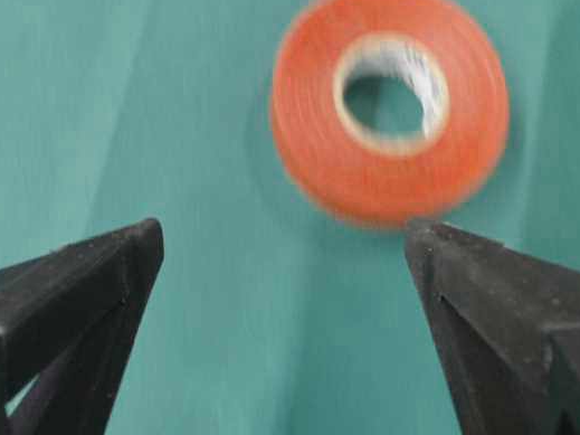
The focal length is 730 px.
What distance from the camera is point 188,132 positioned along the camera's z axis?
23.9cm

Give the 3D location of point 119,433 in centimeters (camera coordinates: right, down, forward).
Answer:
(-5.0, 6.3, 21.3)

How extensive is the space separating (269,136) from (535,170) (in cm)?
9.1

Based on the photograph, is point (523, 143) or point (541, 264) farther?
point (523, 143)

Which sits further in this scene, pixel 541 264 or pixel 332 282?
pixel 332 282

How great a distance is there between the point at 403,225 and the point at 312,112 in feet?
0.148

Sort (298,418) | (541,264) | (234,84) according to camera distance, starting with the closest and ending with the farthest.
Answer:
(541,264) → (298,418) → (234,84)

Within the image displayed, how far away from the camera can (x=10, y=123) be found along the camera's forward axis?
234 millimetres

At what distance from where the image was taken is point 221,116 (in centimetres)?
24.1

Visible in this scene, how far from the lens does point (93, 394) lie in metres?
0.121

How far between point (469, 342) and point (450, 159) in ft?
0.349

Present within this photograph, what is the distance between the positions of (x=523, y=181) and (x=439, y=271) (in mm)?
128

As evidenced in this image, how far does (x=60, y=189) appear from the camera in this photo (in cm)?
23.0

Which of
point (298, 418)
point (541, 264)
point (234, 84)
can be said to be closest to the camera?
point (541, 264)

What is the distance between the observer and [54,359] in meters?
0.104

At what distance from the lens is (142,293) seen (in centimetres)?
14.5

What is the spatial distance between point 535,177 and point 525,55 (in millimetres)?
45

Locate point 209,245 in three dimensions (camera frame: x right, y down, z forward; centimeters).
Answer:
(-2.6, 0.9, 23.0)

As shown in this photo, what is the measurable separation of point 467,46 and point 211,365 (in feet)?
0.425

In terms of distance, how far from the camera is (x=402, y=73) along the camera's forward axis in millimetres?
240

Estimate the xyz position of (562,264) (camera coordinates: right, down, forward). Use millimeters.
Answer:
(90, 15, 239)

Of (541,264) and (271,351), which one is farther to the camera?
(271,351)

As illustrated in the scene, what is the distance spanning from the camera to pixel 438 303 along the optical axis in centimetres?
13.5
